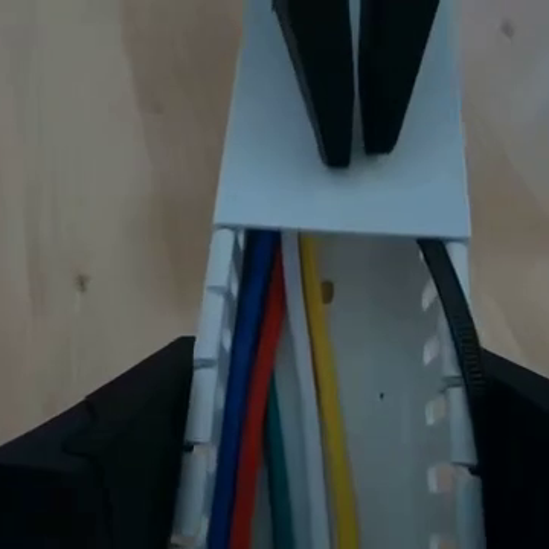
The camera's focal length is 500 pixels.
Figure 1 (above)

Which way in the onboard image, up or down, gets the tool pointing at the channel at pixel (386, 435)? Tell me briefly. Down from the camera's view.
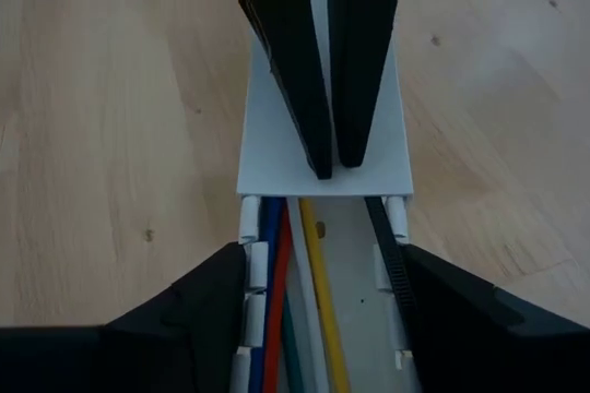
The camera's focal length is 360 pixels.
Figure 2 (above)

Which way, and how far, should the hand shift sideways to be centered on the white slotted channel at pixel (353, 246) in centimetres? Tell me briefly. Just about 1.6 cm right.
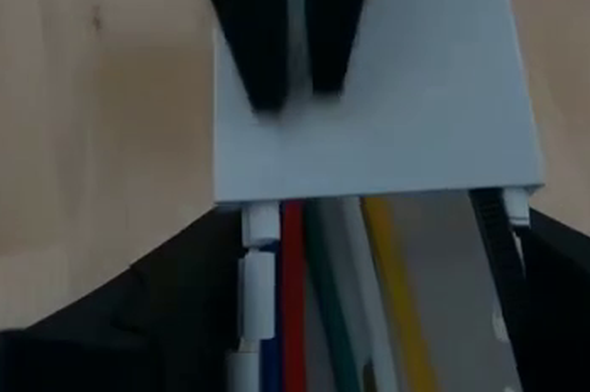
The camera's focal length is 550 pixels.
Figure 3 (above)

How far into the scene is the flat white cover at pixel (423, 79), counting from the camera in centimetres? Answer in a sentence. Its depth is about 9.6 cm.
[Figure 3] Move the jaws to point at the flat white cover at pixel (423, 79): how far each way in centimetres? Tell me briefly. 0.8 cm right and 3.1 cm up, roughly.
